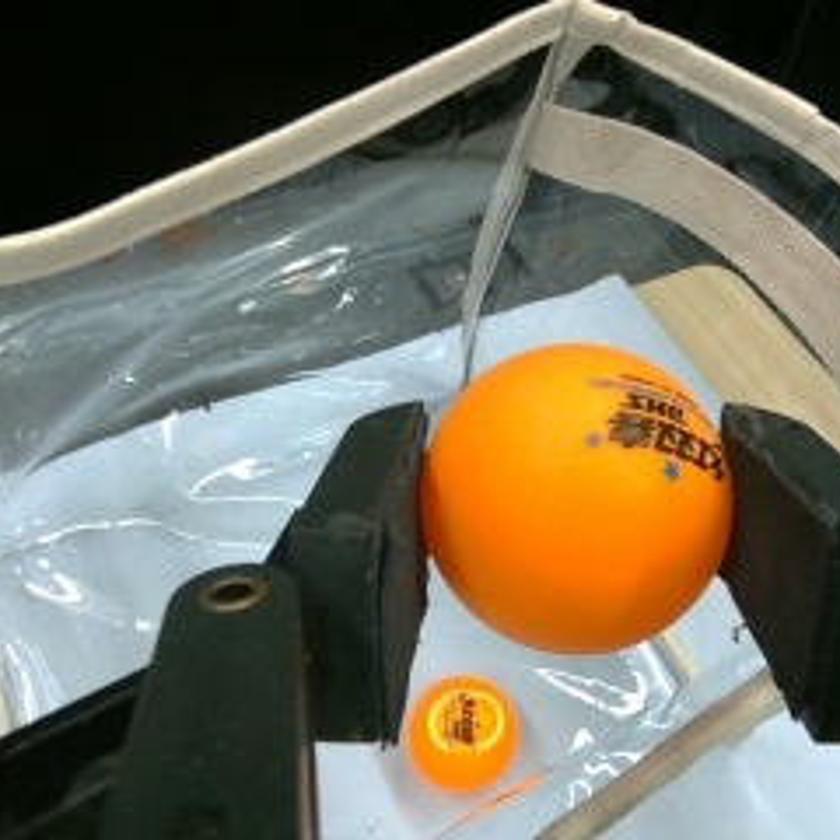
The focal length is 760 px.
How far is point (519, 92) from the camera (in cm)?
23.5
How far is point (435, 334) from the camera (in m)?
0.40
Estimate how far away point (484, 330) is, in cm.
41.1
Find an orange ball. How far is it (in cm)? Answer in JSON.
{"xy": [463, 722], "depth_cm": 26.6}
